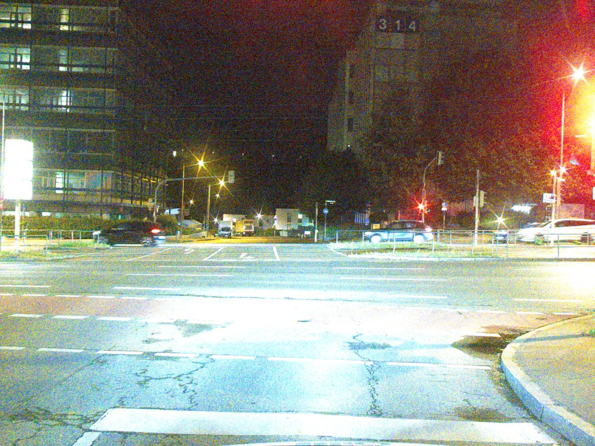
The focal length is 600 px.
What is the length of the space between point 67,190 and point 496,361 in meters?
57.3

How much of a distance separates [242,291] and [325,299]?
6.94 ft

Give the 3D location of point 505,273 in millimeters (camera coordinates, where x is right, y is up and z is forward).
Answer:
(6557, -1510, 18789)

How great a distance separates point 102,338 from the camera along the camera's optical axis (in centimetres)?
787

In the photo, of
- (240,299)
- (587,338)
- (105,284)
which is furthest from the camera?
(105,284)

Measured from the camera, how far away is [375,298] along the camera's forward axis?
1270 centimetres

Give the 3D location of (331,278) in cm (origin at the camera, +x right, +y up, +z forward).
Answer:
(94, -147, 1663)

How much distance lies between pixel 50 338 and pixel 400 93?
157ft

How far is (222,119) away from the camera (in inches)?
1230

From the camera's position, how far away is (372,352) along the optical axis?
24.1 feet

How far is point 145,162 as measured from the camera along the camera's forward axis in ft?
232

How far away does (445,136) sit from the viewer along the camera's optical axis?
53.7 meters

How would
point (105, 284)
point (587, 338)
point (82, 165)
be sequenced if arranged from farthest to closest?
point (82, 165) > point (105, 284) > point (587, 338)

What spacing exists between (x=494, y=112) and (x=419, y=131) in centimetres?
765

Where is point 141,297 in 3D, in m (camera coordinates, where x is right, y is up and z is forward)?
(-3.13, -1.43, 12.13)

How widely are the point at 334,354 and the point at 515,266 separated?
1493 centimetres

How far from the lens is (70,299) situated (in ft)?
38.4

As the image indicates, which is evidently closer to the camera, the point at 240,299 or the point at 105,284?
the point at 240,299

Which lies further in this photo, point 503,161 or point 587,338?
point 503,161

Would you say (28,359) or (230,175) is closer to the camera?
(28,359)

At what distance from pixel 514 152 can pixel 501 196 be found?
7590 mm

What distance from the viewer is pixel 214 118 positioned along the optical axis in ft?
103

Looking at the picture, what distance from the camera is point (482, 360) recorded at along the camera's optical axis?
23.4ft
